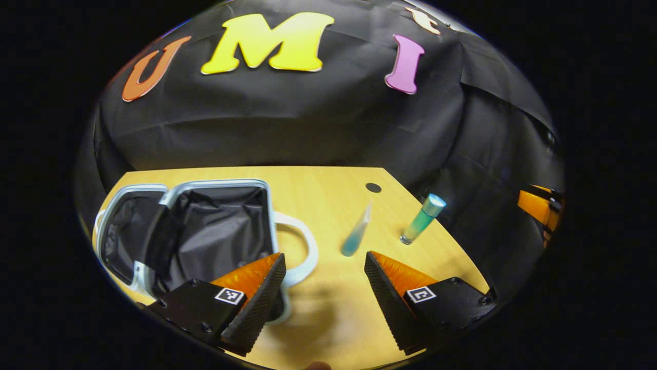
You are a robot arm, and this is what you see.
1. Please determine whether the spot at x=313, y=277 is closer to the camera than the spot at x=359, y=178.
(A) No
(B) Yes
(B) Yes
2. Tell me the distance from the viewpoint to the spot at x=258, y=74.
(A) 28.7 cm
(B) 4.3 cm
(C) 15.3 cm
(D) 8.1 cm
(A) 28.7 cm
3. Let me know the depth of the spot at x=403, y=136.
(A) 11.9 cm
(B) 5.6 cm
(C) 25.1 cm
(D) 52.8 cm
(D) 52.8 cm
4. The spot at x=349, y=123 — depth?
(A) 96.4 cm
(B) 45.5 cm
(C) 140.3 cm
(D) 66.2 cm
(B) 45.5 cm
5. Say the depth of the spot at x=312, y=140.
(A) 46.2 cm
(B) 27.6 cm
(A) 46.2 cm
